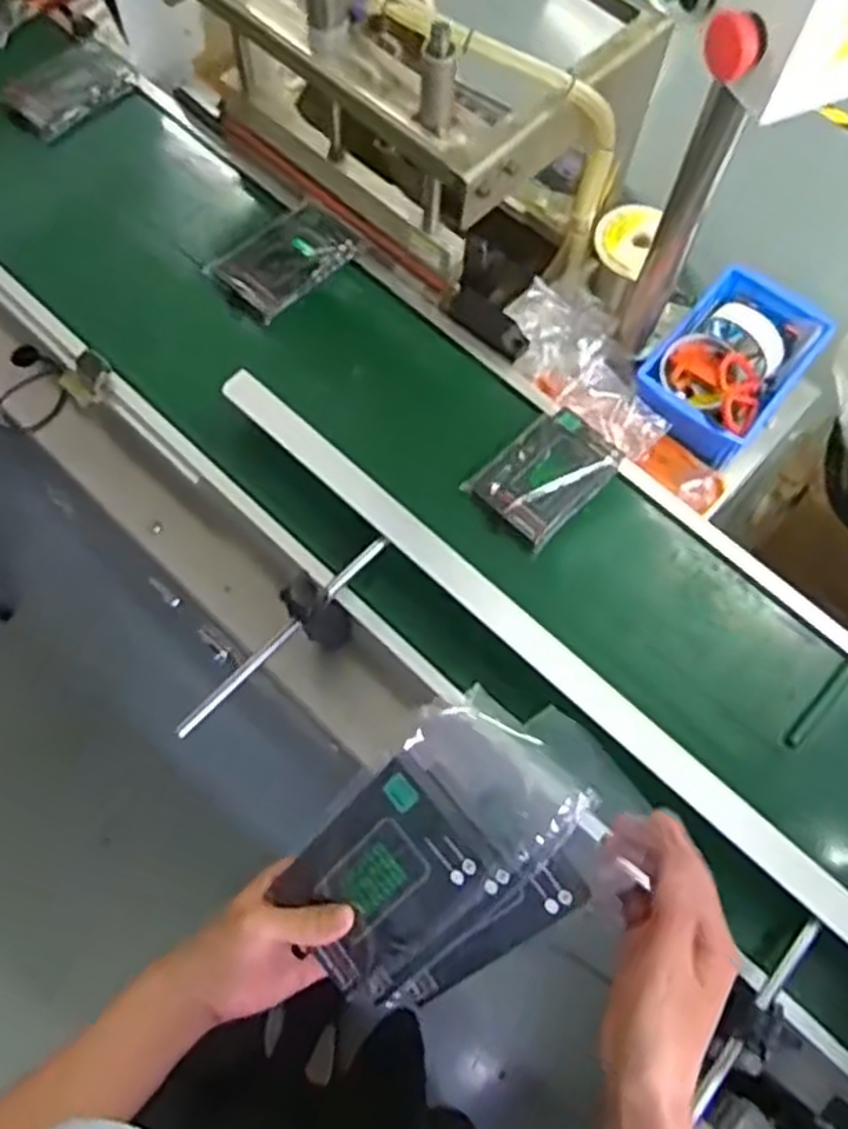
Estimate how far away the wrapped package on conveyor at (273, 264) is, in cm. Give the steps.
Edge pixels: (232, 300), (335, 221)
Physical span ~ 13.9 cm
Apparent span = sqrt((335 - 232)**2 + (300 - 221)**2) = 130 px
Focal length ~ 850 px
Depth = focal length * physical span / apparent span = 850 * 13.9 / 130 = 90.9 cm
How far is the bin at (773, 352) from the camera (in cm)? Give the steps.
Edge pixels: (794, 294), (669, 434)
Physical span ~ 20.6 cm
Apparent span = sqrt((794 - 669)**2 + (434 - 294)**2) = 188 px
Depth = focal length * physical span / apparent span = 850 * 20.6 / 188 = 93.1 cm
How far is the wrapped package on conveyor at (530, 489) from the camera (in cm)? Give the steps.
Edge pixels: (500, 519), (592, 429)
Physical span ~ 12.4 cm
Apparent span = sqrt((592 - 500)**2 + (519 - 429)**2) = 129 px
Depth = focal length * physical span / apparent span = 850 * 12.4 / 129 = 81.7 cm
